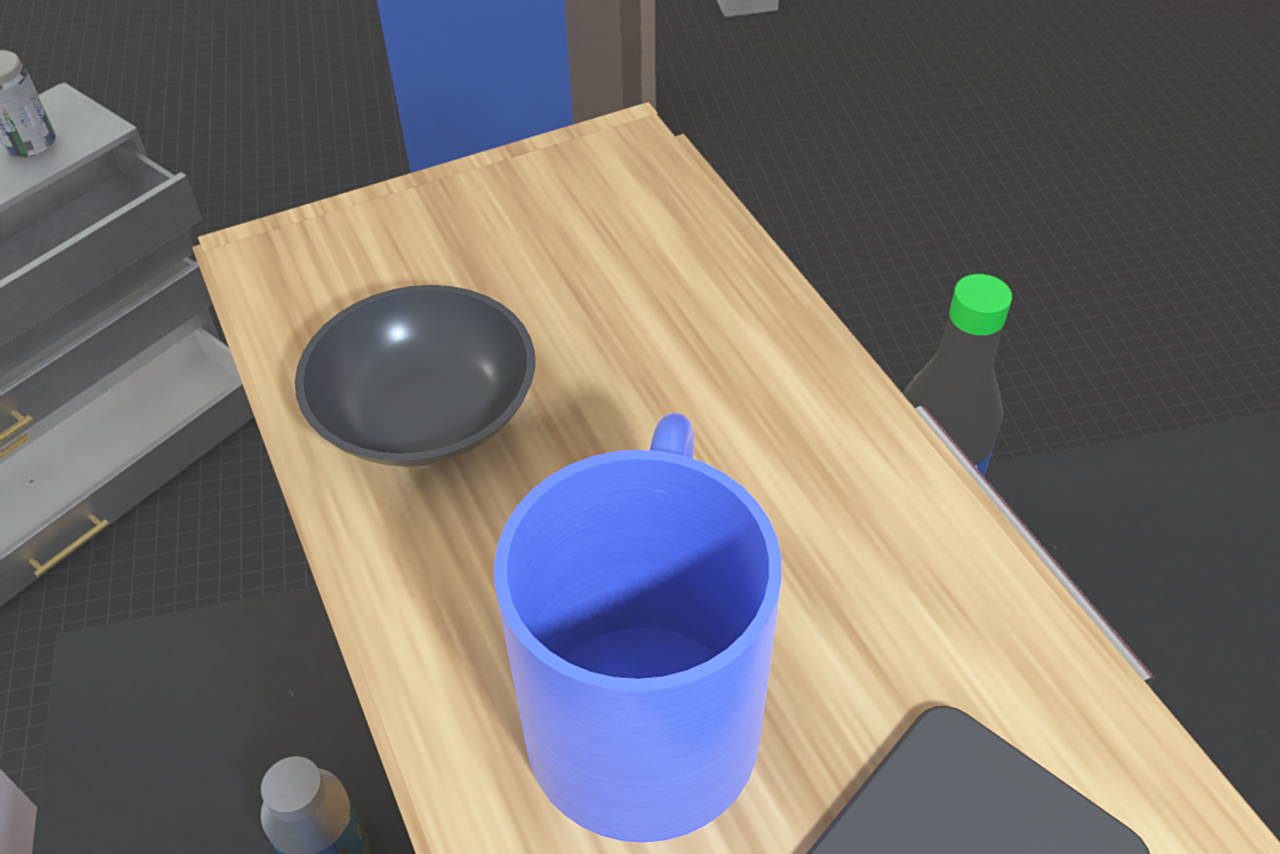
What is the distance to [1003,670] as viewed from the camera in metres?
0.37

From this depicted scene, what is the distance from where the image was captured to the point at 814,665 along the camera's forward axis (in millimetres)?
371

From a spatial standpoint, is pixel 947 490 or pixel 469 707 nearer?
pixel 469 707

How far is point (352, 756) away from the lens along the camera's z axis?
0.74 metres

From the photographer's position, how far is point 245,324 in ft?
1.54

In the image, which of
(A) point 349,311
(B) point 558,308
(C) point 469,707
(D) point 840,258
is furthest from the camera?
(D) point 840,258

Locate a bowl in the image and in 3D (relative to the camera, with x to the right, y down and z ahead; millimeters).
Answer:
(415, 375), at (-82, -19, 446)

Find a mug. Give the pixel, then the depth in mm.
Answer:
[640, 609], 368 mm

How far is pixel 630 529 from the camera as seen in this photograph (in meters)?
0.34

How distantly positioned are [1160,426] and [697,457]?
6.278 feet

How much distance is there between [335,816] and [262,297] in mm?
302

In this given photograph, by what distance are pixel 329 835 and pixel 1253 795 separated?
1.732 ft

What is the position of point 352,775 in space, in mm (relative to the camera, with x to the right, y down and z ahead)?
(-172, 209, 732)

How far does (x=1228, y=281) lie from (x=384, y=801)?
2138 mm

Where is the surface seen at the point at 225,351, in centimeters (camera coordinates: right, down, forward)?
(-73.5, -13.4, 216.3)

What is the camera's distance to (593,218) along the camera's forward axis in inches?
19.99

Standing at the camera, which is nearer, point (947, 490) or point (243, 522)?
point (947, 490)

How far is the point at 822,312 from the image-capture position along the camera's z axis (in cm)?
48.5

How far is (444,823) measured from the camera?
0.34m
